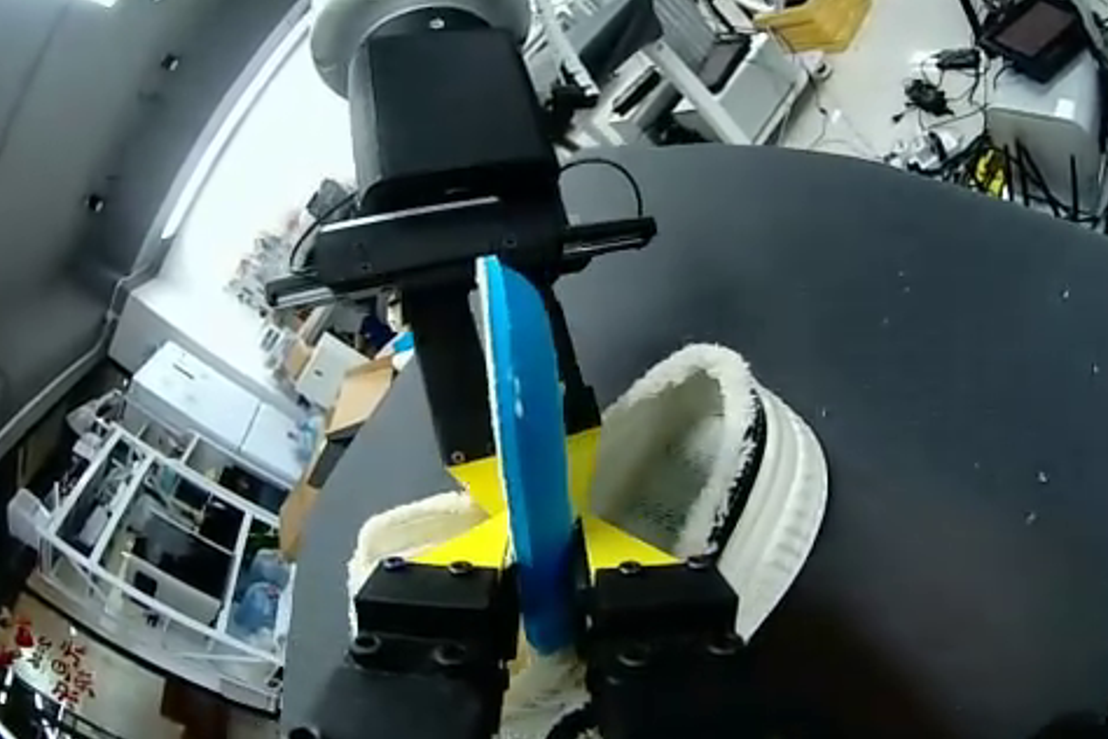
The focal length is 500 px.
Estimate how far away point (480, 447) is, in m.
0.162
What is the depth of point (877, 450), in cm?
13.2
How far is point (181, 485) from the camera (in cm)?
289.5
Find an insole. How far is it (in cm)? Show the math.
Pixel: (529, 410)
Endpoints: (498, 457), (564, 450)
Apparent size = sqrt((564 - 498)^2 + (457 - 450)^2) = 66 px
True size: about 1.3 cm
Distance = focal length * true size / apparent size = 500 * 1.3 / 66 = 9.8 cm
